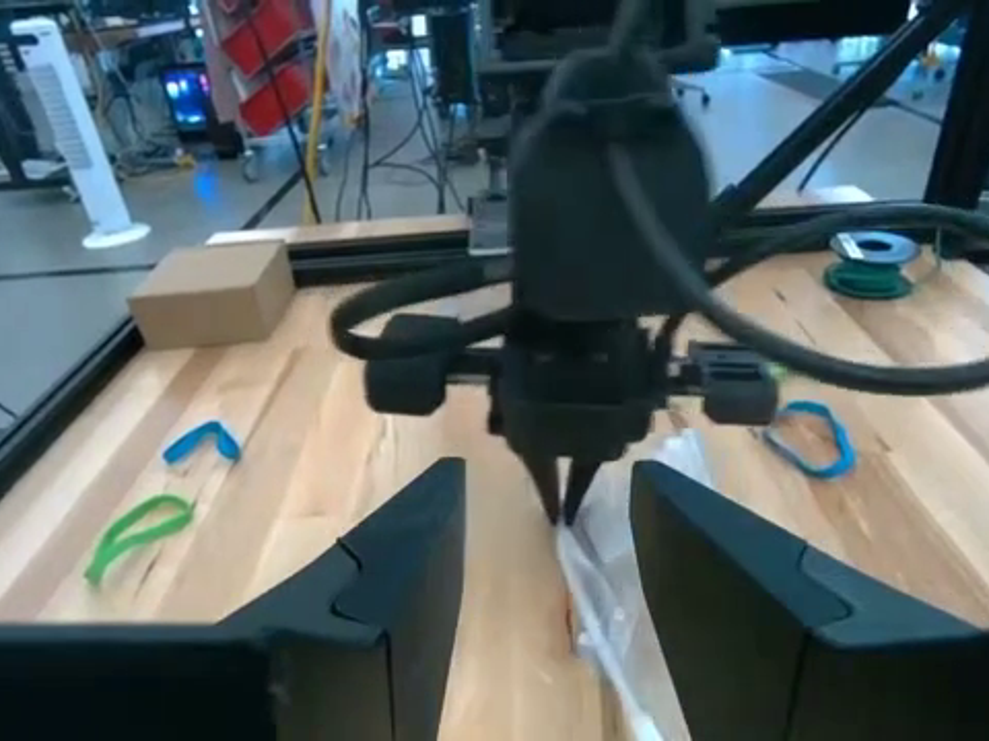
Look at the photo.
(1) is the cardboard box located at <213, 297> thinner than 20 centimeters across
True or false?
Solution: True
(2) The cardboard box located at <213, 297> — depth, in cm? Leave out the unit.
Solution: 54.0
